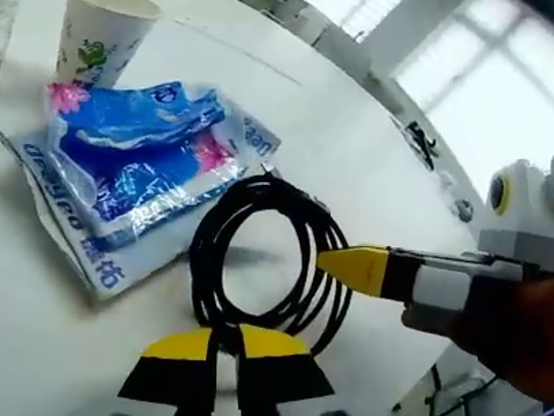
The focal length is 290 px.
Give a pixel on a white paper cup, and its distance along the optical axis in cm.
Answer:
[104,34], 13.4 cm

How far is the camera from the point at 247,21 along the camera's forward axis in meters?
0.70

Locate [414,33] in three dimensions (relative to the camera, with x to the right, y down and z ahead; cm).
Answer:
(160.7, -185.8, 247.7)

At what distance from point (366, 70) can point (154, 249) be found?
2047 millimetres

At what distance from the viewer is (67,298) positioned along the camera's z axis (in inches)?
4.18

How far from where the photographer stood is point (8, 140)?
92mm

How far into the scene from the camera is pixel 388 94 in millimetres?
2684

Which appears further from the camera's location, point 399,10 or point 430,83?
point 399,10

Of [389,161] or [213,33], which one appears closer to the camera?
[213,33]

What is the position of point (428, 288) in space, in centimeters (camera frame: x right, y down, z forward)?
(8.5, 4.4, 13.9)

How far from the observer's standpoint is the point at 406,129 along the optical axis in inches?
64.86

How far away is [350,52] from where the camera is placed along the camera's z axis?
1.74m

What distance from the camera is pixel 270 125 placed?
0.35 meters

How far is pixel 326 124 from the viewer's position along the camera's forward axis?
523 millimetres

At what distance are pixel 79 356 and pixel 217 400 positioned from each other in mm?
76

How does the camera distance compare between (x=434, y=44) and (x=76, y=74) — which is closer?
(x=76, y=74)

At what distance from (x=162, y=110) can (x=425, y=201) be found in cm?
83.5

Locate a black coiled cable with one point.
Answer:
[270, 257]

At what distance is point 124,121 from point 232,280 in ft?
0.40
